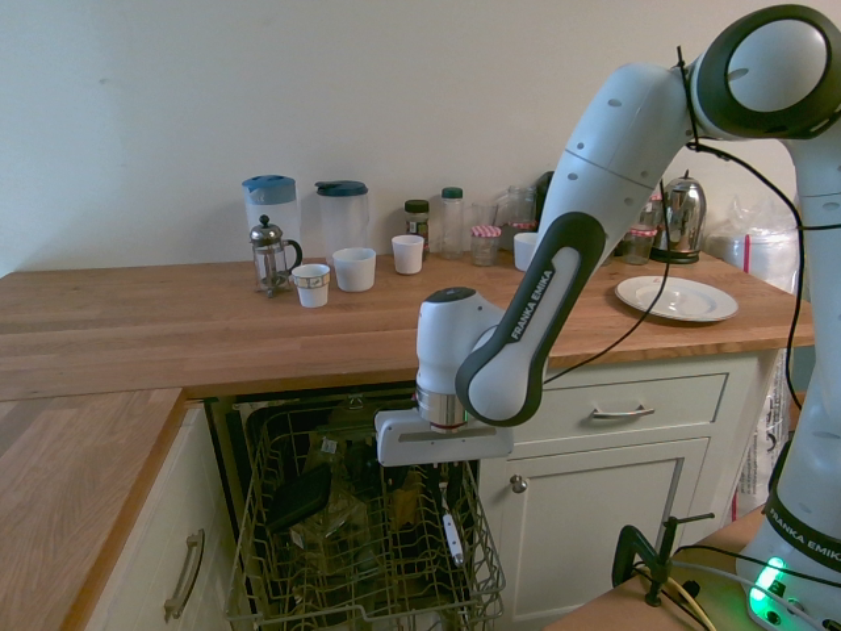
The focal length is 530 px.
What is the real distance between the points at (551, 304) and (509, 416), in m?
0.13
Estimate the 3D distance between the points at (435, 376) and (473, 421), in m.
0.09
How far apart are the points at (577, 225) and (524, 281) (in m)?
0.08
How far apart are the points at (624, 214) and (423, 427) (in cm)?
38.4
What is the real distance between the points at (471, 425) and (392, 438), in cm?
11.3
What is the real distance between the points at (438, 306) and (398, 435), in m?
0.20
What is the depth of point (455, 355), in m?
0.68
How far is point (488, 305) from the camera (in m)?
0.68
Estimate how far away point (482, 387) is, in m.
0.58
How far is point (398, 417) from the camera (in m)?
0.73
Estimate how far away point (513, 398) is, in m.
0.58
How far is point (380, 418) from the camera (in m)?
0.74
